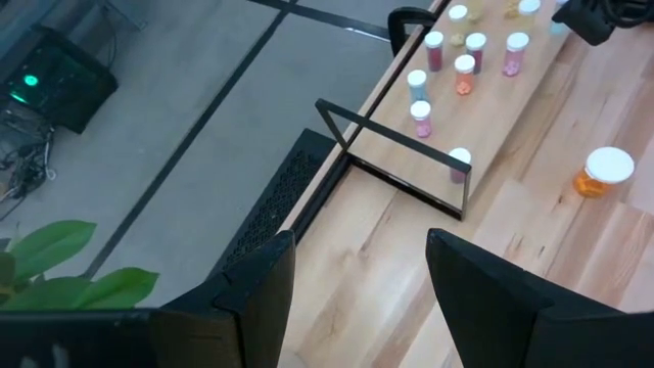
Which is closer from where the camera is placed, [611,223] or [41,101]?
[611,223]

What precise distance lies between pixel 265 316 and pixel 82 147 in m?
2.732

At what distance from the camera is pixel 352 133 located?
0.584 m

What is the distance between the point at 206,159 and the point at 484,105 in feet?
5.276

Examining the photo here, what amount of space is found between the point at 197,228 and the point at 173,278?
0.863 ft

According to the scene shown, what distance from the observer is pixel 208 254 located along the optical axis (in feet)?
5.228

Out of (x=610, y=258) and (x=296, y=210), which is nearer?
(x=610, y=258)

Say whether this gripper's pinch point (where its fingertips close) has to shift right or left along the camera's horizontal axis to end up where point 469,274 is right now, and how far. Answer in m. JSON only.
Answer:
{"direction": "right", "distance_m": 0.023}

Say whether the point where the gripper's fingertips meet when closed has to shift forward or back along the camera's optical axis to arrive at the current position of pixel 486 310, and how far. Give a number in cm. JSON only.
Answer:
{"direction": "back", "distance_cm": 3.7}

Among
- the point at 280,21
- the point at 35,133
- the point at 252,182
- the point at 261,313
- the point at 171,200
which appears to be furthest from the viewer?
the point at 35,133

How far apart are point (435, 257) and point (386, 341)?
407 mm

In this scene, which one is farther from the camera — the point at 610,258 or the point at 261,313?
the point at 610,258

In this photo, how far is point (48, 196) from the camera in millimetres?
2137

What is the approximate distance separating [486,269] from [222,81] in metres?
2.171

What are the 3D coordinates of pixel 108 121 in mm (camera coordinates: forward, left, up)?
(2237, 1510, 455)

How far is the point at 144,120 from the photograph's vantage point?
2120 millimetres

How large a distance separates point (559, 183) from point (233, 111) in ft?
5.673

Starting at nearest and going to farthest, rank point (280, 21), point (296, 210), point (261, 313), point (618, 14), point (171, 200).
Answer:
point (261, 313), point (618, 14), point (296, 210), point (171, 200), point (280, 21)

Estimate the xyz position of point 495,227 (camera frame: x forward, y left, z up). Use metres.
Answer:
(0.465, -0.233, -0.056)

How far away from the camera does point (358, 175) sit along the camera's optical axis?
562 millimetres

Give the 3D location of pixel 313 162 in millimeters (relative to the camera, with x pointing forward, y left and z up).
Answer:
(923, 47, 72)

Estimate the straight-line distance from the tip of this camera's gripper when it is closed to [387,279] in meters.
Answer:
0.399

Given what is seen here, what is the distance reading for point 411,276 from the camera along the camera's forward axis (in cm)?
47.6

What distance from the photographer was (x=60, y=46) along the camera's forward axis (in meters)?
2.045

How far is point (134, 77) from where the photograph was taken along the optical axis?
2332mm

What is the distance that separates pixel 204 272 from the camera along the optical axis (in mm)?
1561

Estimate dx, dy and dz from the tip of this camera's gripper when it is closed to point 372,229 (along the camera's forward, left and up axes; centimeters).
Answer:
(41.0, -5.6, -4.6)
